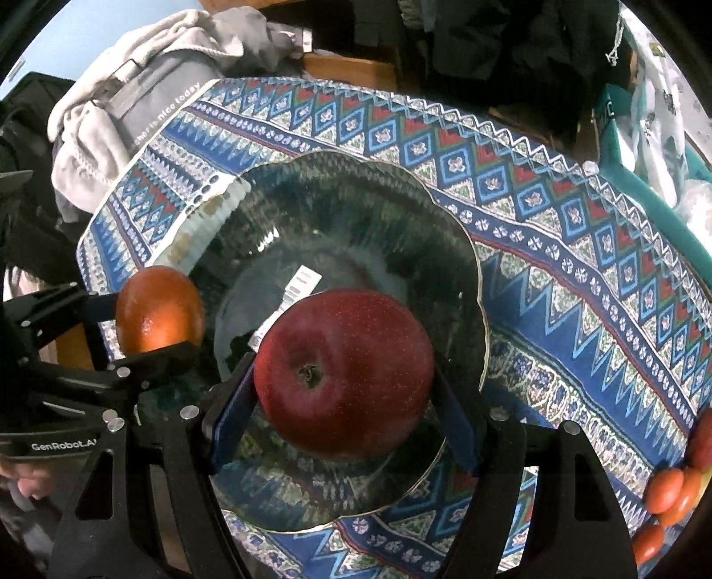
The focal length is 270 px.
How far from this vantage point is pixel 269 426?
0.560ft

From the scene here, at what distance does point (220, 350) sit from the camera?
202 millimetres

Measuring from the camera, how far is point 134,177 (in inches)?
12.49

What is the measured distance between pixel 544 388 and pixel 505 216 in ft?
0.397

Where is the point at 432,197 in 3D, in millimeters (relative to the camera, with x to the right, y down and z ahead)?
(50, -51, 145)

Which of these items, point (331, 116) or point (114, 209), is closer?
point (331, 116)

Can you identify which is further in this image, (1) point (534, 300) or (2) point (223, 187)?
(2) point (223, 187)

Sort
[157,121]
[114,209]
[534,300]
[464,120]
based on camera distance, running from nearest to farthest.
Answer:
1. [534,300]
2. [464,120]
3. [114,209]
4. [157,121]

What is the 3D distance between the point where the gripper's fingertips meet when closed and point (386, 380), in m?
0.054

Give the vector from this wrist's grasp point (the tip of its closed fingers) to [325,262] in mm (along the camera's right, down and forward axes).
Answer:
(-16, -56, 76)

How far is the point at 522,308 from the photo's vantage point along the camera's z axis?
0.141 metres

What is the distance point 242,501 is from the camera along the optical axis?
0.142m

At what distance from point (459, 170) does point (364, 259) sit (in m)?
0.110

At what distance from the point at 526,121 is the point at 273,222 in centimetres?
65.6

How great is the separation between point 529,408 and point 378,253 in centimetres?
13.8

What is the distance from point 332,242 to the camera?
207mm

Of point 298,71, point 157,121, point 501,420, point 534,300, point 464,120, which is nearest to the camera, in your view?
point 501,420

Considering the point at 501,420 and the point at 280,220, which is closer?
the point at 501,420

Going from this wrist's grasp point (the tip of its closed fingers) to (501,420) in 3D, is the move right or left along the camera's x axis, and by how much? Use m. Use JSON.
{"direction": "right", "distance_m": 0.045}

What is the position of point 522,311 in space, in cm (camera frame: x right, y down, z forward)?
(10.7, 1.4, 14.0)

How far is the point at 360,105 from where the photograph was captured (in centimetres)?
23.3

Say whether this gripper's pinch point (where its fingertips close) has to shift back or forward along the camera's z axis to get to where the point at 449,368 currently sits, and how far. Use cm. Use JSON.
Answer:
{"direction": "back", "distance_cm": 3.8}

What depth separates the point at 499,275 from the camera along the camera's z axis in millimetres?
154

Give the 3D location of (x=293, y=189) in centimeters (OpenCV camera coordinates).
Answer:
(-4.3, -8.3, 21.7)

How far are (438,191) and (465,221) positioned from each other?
0.034 meters

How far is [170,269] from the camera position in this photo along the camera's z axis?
14.4cm

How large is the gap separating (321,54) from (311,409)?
905mm
